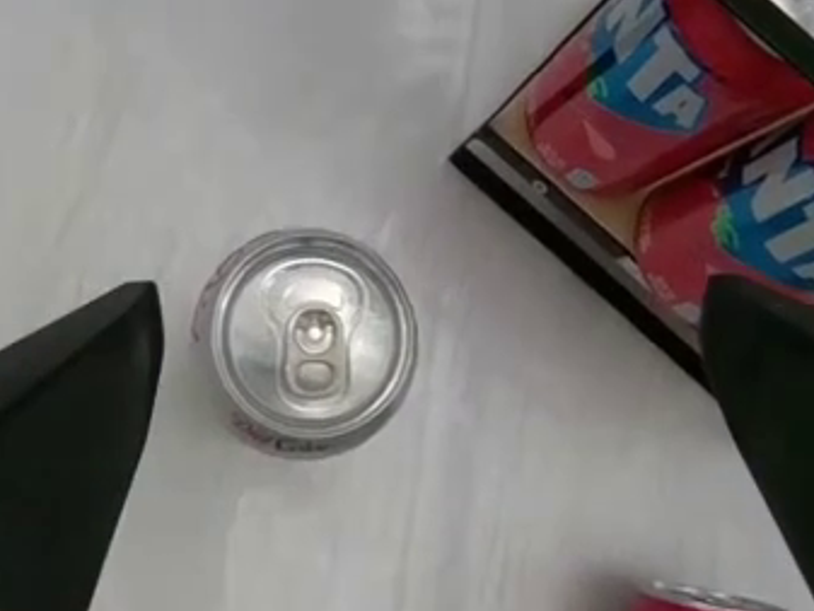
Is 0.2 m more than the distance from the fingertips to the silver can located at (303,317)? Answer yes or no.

yes

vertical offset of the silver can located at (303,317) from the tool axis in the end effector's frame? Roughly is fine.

down 0.05 m

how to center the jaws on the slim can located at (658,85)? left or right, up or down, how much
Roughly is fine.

right 0.08 m / up 0.00 m

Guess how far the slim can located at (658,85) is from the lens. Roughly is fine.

0.24 m

